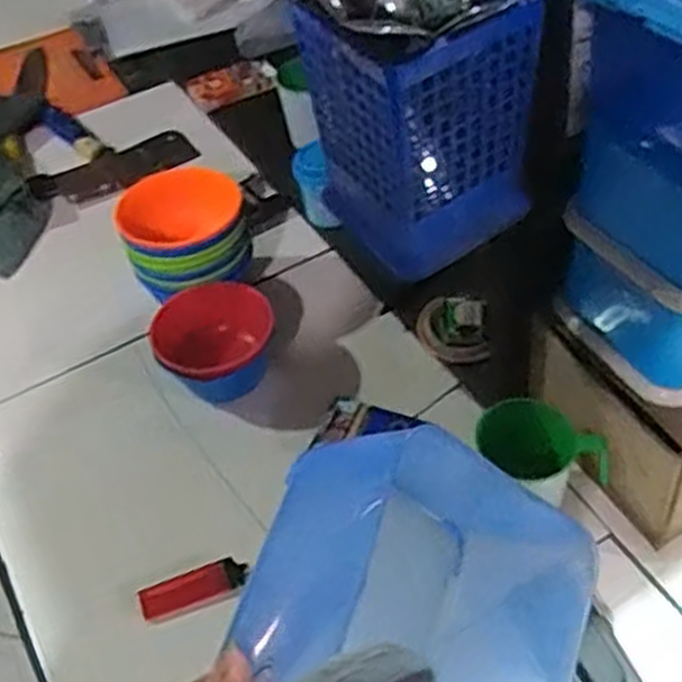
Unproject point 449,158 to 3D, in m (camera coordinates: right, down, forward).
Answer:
(0.057, -0.095, 0.455)

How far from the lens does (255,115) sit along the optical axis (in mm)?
1134

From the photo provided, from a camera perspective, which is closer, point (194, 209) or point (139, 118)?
point (194, 209)

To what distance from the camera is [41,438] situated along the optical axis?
0.798 m

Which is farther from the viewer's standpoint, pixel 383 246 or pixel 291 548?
pixel 383 246

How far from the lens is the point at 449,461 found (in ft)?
1.150

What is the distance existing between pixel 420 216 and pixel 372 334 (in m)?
0.362

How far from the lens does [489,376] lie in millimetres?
771

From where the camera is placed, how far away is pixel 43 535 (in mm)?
744

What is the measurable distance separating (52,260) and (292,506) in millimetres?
687

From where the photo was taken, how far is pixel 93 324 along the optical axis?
909mm

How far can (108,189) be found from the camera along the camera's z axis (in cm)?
101.5

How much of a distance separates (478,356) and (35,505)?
0.398 metres

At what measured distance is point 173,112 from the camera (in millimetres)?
1096

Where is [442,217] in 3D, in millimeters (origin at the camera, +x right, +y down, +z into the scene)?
(56, -68, 482)

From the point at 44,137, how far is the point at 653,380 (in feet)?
2.752

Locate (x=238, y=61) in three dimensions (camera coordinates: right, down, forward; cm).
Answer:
(-13.3, -36.6, 114.6)

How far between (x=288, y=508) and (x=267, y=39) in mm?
891

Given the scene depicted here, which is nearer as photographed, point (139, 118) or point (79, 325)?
point (79, 325)

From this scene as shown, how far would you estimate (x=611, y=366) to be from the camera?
1.960 ft

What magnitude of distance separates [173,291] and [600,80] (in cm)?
43.8

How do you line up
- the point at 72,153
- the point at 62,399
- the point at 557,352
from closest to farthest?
the point at 557,352 → the point at 62,399 → the point at 72,153

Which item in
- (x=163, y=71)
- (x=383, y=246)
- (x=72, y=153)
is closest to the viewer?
(x=383, y=246)
